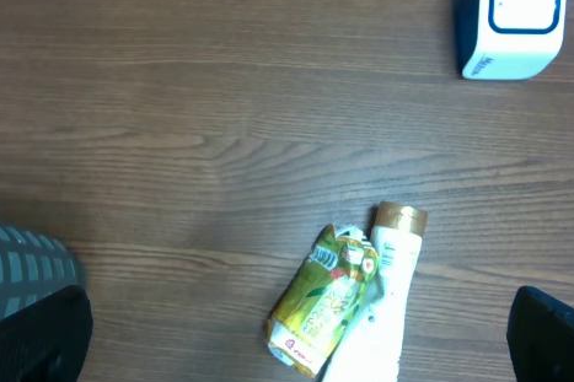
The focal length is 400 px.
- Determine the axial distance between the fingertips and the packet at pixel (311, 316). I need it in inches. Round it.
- I'd say 8 inches.
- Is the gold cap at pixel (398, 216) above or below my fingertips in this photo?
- In the photo, the gold cap at pixel (398, 216) is above the fingertips.
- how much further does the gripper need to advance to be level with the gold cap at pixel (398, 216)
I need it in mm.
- Looks like 248 millimeters.
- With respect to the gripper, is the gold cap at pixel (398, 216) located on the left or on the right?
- Going by the photo, right.
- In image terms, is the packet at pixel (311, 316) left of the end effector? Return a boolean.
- False
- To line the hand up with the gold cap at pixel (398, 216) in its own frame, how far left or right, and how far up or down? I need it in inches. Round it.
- The gripper should go 4 inches to the right and 5 inches down.
